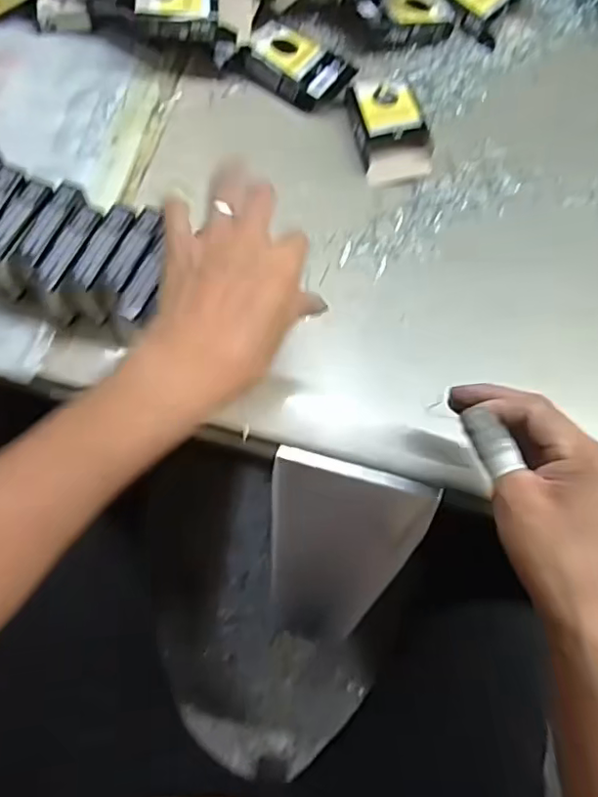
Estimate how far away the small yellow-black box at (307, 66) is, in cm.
52.7
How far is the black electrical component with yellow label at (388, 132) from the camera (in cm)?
50.9
